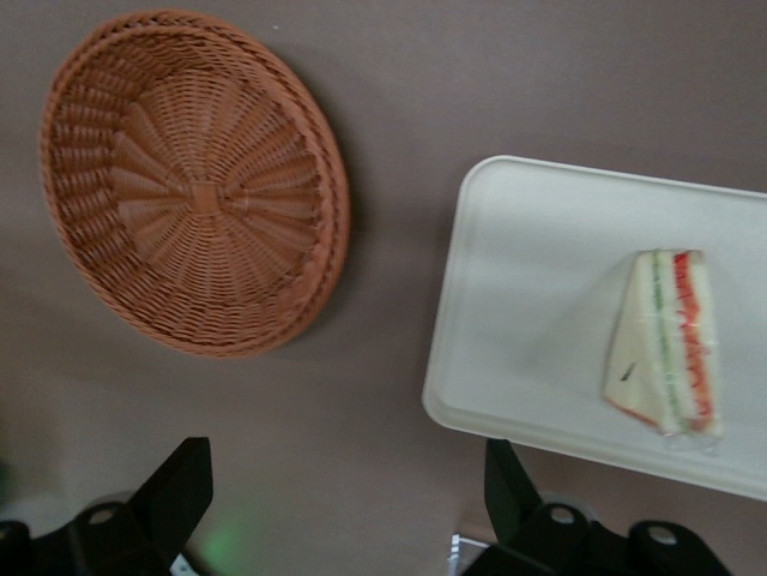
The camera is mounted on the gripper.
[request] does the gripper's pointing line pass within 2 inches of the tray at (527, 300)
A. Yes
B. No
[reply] B.
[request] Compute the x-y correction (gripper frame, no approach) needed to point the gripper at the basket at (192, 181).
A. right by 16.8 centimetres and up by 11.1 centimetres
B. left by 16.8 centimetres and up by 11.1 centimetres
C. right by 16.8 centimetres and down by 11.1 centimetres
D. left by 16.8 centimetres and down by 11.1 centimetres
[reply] B.
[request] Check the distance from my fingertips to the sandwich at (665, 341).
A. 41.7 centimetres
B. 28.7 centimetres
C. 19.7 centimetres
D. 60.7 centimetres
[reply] B.
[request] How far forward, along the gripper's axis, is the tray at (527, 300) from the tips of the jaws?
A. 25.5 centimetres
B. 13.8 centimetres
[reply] A.
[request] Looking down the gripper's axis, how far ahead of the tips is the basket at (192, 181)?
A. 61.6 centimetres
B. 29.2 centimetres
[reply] B.
